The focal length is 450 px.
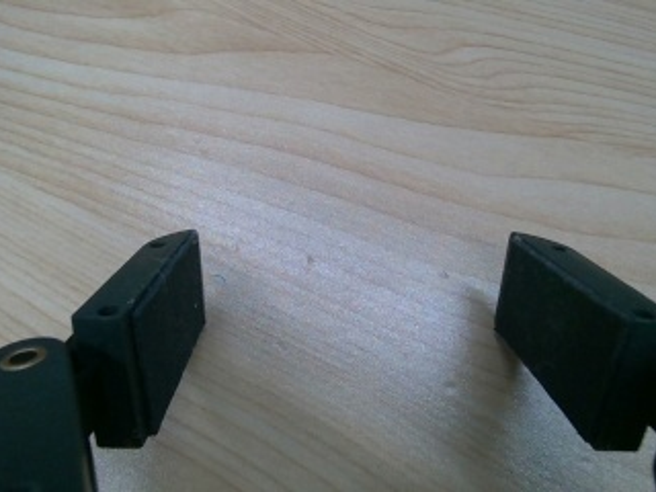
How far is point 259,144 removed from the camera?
0.423 ft

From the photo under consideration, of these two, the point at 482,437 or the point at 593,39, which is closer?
the point at 482,437

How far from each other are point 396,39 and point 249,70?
5.2 cm

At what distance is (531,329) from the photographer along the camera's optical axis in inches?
3.18

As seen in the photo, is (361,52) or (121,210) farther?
(361,52)

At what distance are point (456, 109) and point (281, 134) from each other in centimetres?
5.4

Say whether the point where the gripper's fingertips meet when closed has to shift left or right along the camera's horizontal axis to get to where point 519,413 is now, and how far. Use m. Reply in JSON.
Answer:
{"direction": "right", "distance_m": 0.036}

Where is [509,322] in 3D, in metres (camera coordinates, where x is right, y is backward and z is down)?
(0.038, -0.095, 0.016)

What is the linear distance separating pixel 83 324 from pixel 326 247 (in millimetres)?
64

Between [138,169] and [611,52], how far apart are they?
158 mm

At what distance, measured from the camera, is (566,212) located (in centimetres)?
12.1

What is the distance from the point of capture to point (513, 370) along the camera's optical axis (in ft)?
0.332

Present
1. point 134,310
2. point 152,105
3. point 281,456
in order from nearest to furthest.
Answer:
point 134,310, point 281,456, point 152,105

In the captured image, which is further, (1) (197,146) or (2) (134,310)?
(1) (197,146)

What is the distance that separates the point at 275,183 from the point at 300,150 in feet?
0.044

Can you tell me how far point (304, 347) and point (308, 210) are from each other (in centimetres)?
3.7

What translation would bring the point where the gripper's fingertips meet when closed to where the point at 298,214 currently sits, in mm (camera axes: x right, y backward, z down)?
(-13, -6, -15)

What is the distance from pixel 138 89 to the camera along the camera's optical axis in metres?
0.138

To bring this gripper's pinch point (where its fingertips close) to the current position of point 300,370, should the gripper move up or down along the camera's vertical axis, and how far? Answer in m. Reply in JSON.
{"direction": "down", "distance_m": 0.021}

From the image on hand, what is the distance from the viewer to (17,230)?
4.47 inches

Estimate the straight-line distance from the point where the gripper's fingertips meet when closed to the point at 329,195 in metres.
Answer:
0.023

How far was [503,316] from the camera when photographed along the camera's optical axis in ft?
0.333

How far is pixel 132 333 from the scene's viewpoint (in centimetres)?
6.3

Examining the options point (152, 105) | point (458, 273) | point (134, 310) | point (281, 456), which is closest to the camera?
point (134, 310)

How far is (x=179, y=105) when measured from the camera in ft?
0.444

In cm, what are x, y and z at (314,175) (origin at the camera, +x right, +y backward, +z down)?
(-0.4, -12.4, -2.0)

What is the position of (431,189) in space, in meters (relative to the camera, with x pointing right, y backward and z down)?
(0.028, -0.123, -0.015)
